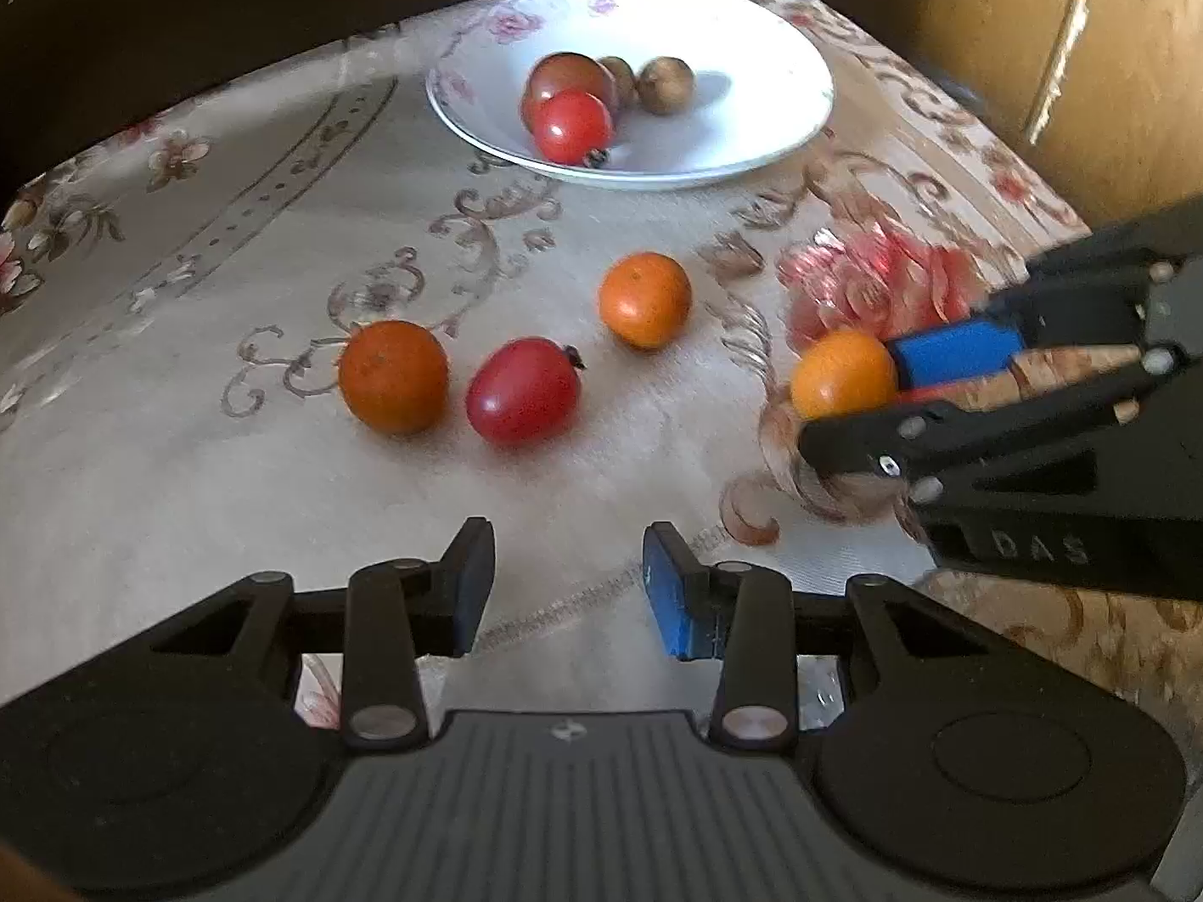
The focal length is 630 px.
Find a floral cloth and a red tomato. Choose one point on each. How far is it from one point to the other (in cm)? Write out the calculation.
Floral cloth: at (144, 436), depth ≈ 19.5 cm
Red tomato: at (526, 390), depth ≈ 17.8 cm
Offset in the image plane ≈ 14.6 cm
Depth offset = 19.5 - 17.8 = 1.7 cm
Distance = sqrt(offset in the image plane^2 + depth offset^2) = sqrt(14.6^2 + 1.7^2) = 14.7 cm
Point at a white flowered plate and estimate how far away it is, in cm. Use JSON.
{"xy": [762, 94], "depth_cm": 27.0}
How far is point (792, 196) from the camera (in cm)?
24.7
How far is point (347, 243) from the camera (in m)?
0.244
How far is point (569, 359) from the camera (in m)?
0.185
